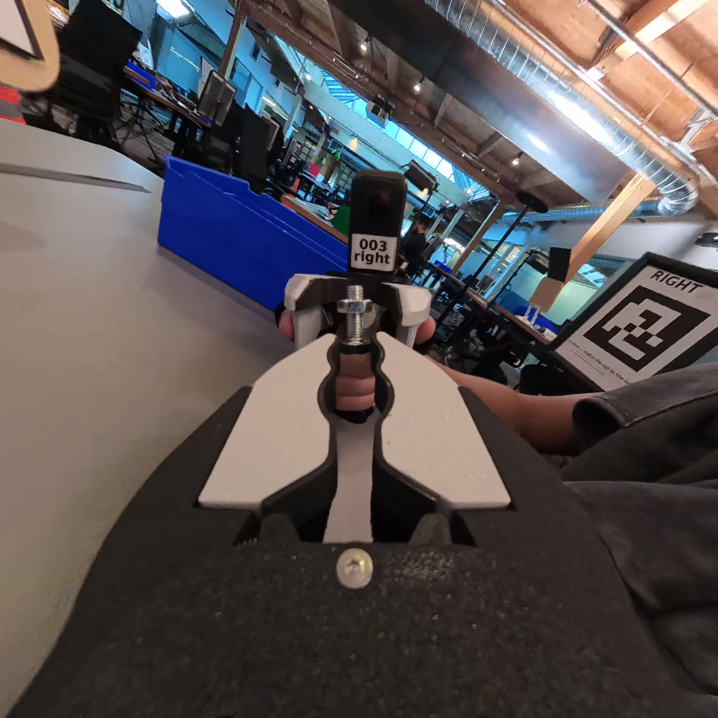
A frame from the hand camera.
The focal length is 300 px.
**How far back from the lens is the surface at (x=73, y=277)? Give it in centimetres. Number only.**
25.5

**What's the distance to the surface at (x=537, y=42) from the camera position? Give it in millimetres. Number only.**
2699

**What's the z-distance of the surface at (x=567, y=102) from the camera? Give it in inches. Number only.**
114.1

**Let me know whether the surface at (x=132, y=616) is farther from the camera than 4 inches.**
no

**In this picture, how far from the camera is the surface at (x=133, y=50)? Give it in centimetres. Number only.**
209.3

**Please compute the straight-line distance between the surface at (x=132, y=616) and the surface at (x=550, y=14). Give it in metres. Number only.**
4.796

